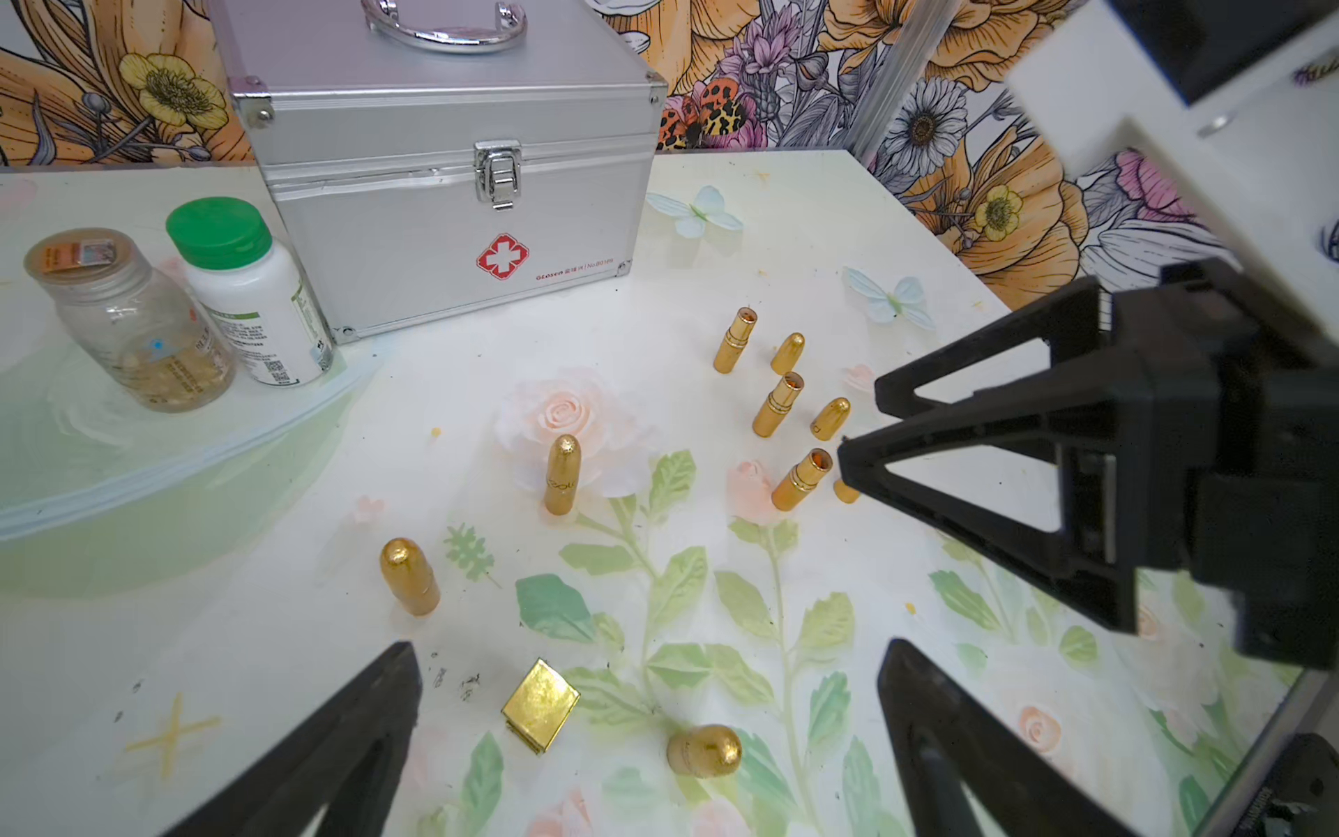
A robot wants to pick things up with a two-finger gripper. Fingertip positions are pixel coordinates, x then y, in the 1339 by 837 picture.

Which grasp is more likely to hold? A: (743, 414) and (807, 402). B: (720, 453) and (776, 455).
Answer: A

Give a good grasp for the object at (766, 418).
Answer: [[755, 393], [796, 423]]

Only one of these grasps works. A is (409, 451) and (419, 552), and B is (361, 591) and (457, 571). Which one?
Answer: B

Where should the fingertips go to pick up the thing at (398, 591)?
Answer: [[368, 605], [448, 553]]

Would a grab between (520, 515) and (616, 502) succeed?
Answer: No

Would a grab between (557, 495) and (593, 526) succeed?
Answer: No

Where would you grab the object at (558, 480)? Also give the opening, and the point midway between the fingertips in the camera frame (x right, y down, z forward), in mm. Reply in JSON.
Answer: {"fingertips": [[545, 457], [581, 492]], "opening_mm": 31, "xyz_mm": [-55, 39, 282]}

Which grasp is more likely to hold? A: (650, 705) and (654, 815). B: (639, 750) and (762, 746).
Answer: B

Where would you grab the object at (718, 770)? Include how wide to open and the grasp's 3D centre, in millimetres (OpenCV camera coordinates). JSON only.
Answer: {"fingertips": [[651, 767], [751, 739]], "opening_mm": 50, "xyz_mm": [22, 152, 220]}

